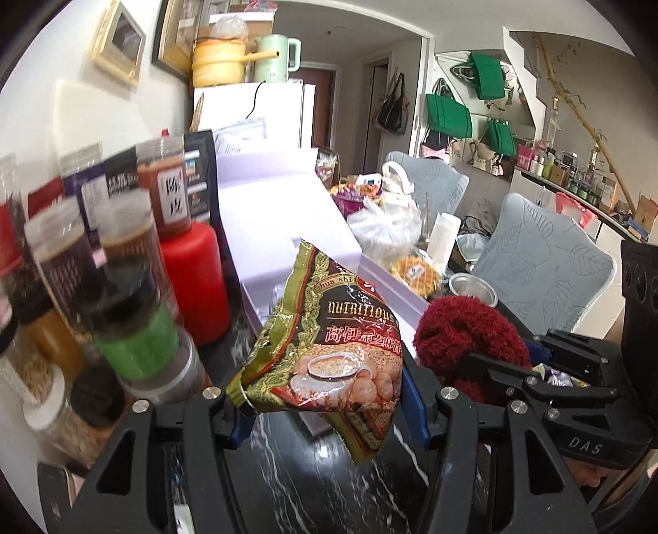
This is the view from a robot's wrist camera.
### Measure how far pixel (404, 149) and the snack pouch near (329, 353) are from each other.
about 225.2 cm

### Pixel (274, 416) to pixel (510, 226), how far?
about 79.9 cm

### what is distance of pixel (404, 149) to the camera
about 191.7 cm

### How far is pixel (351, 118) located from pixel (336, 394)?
about 361.3 cm

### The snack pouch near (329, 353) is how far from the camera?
about 9.1 cm

